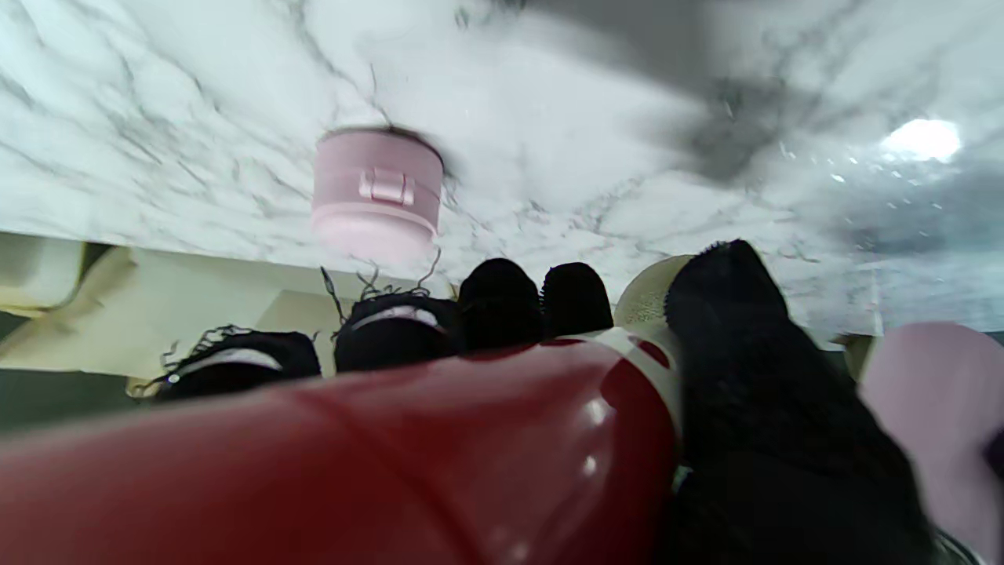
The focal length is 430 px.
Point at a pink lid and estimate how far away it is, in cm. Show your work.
Location: (378, 169)
Edge pixels: (315, 189), (439, 201)
Size in pixels = sqrt((439 - 315)^2 + (201 - 189)^2) = 125 px
True size ≈ 5.8 cm
Distance = focal length * true size / size in pixels = 430 * 5.8 / 125 = 20.0 cm
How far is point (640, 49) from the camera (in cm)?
14.3
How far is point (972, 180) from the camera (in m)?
0.216
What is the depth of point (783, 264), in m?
0.389
